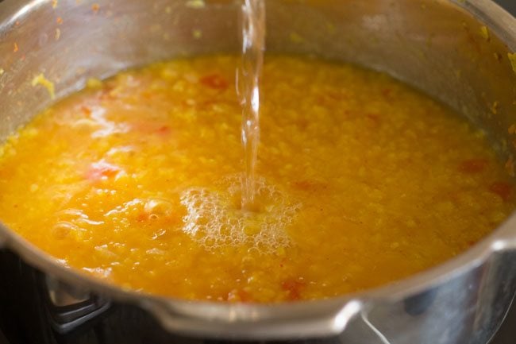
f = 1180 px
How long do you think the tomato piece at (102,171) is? Maybe 1.4cm.
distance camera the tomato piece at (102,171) 48.9cm.
